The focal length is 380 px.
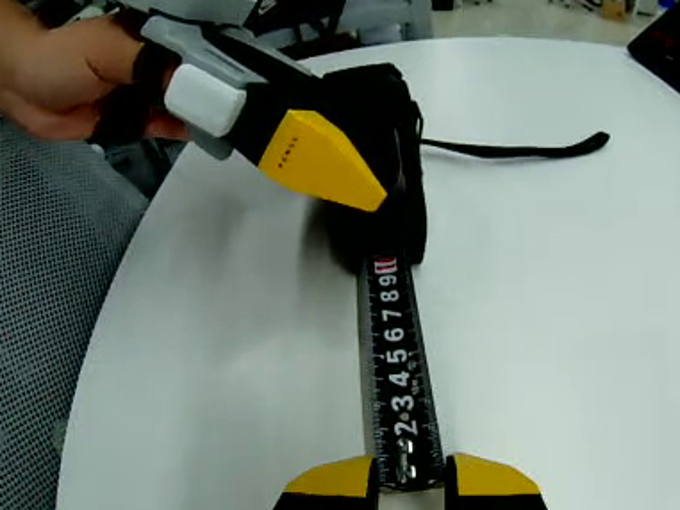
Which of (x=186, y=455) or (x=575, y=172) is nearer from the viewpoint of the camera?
(x=186, y=455)

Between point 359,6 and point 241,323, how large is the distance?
3.234 feet

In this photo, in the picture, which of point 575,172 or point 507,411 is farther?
point 575,172

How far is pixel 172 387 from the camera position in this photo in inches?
6.85

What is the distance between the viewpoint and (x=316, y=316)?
184 mm

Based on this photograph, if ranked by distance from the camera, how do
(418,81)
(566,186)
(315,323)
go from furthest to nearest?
(418,81), (566,186), (315,323)

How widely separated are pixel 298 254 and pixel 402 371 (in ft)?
0.356

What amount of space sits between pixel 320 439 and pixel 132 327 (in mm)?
140

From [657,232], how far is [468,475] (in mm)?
192

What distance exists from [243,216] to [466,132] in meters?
0.174

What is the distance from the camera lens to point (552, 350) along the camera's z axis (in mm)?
143

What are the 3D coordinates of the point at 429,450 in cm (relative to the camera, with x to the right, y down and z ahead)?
(2.7, 6.3, 10.7)

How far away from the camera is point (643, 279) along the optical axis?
5.94 inches

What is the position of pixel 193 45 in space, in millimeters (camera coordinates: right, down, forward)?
(-68, -91, 139)

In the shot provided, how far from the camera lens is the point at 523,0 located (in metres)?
3.069

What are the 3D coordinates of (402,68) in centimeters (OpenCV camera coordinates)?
(6.0, -20.4, 37.3)

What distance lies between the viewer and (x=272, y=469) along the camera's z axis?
0.138m

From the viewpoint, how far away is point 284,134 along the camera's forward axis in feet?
0.462

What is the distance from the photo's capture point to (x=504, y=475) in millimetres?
80

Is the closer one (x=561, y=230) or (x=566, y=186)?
(x=561, y=230)

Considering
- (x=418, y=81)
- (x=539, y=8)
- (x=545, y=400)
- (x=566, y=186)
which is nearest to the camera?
(x=545, y=400)

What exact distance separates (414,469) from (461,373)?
0.055 m

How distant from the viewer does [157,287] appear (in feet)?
0.735
